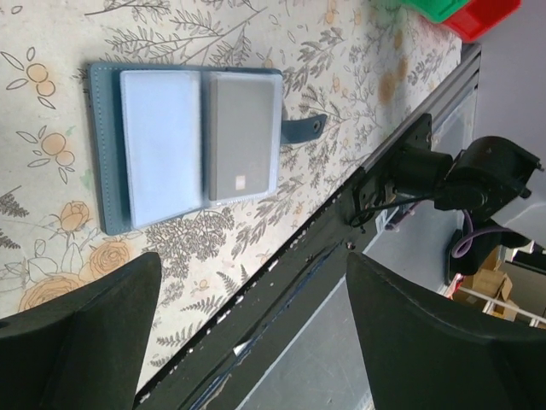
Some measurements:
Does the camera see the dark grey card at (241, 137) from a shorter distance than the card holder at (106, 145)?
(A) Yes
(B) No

(B) No

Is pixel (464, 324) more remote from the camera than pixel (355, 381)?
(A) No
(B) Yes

(A) No

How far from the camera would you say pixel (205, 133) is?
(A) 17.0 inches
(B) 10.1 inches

(B) 10.1 inches

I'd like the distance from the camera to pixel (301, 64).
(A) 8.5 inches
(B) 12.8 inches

(B) 12.8 inches

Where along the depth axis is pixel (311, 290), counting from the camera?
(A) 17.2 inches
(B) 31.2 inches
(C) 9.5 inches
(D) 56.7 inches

(A) 17.2 inches

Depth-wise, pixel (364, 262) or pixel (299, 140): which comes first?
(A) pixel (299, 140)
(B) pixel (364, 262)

(B) pixel (364, 262)

